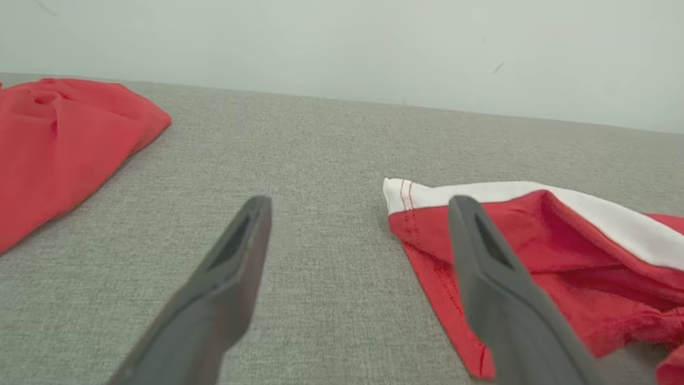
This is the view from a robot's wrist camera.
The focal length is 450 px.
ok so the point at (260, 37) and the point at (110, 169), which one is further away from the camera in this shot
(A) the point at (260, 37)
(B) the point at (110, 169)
(A)
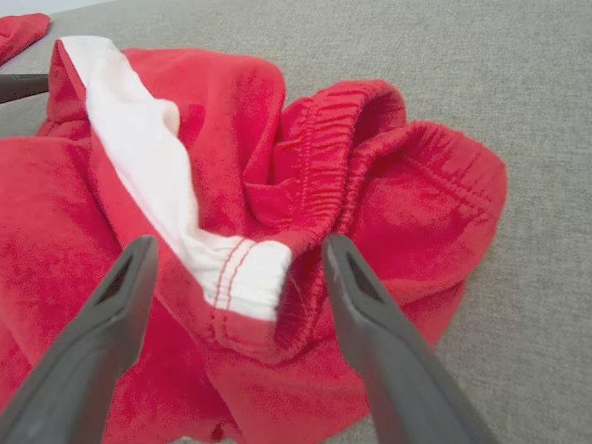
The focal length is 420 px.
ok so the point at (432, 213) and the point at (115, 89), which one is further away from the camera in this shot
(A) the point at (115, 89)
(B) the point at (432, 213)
(A)
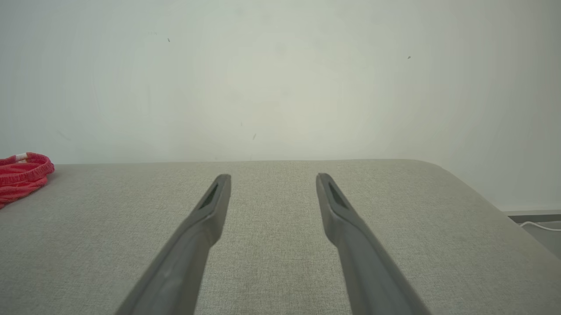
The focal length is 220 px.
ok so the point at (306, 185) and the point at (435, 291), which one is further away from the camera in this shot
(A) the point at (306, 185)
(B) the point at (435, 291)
(A)
